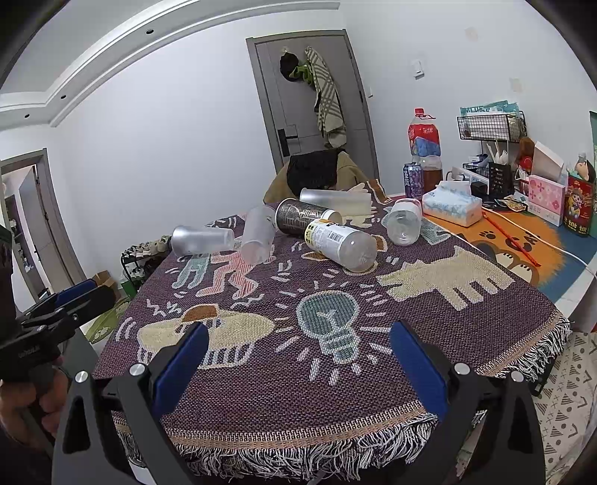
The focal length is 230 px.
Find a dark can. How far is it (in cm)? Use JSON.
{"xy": [295, 214], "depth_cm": 49.3}
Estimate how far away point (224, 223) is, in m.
0.688
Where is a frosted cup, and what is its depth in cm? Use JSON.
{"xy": [260, 224], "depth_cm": 48.4}
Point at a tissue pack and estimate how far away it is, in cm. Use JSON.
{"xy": [450, 202], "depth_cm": 43.2}
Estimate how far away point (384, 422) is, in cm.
14.2
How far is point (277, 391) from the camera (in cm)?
19.5
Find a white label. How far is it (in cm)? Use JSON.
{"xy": [324, 236], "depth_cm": 37.7}
